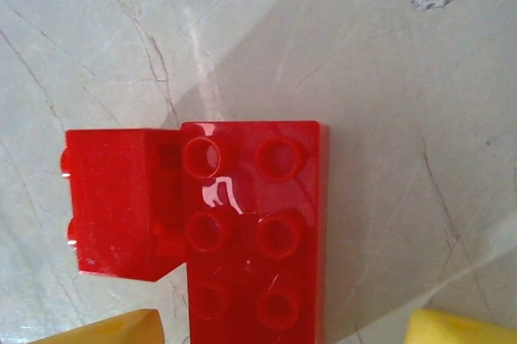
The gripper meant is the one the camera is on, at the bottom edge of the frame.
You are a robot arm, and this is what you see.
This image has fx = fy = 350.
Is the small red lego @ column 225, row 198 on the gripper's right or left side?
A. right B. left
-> B
